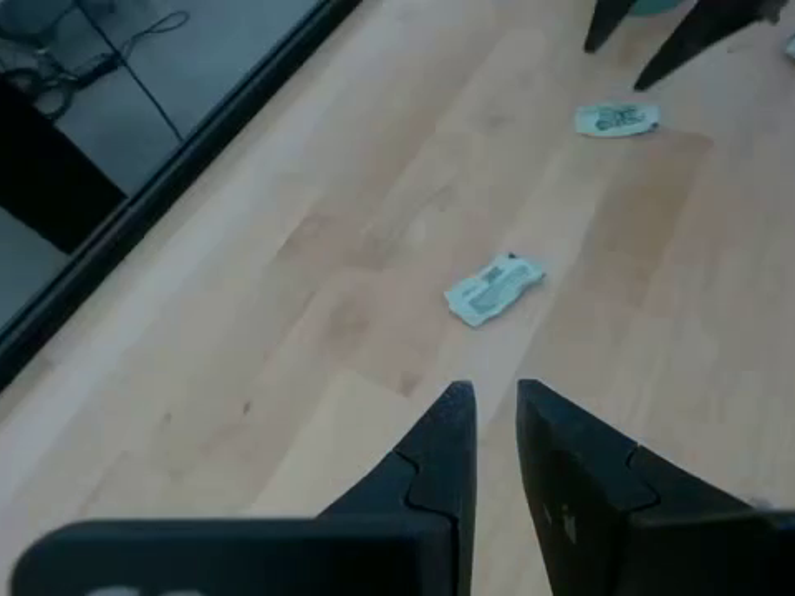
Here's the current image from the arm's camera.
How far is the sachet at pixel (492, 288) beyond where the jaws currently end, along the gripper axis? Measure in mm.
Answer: 217 millimetres
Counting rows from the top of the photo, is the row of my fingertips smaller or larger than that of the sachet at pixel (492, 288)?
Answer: larger
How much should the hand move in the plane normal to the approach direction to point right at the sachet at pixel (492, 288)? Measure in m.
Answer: 0.021 metres right and 0.049 metres down
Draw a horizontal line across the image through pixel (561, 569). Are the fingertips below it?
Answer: no
